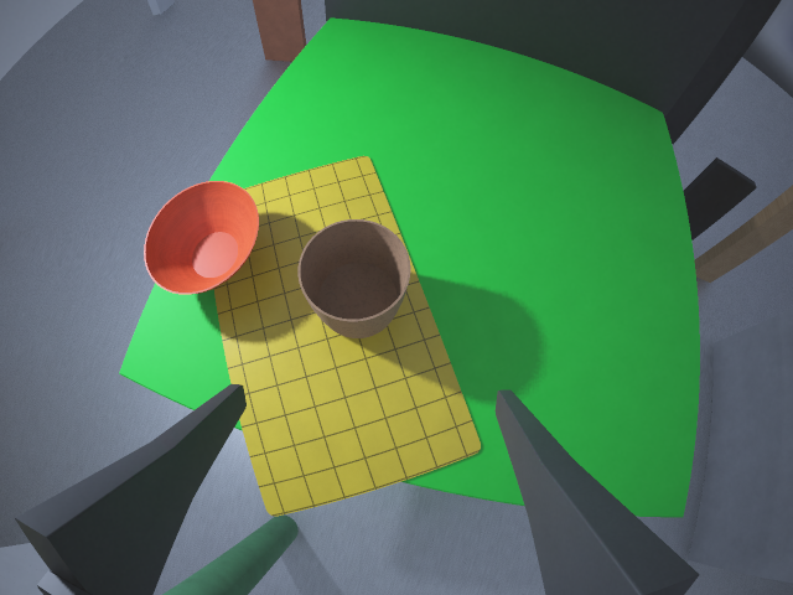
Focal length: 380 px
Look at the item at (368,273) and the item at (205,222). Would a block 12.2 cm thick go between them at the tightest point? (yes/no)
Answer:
no
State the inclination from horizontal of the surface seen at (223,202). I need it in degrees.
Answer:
52
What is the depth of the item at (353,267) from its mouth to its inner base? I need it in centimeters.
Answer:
8.4
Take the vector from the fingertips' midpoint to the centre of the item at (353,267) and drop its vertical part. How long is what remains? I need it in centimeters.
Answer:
14.6
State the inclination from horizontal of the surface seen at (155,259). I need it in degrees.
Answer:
59
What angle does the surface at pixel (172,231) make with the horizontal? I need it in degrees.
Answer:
52
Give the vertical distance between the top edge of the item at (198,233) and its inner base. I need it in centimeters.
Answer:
5.6
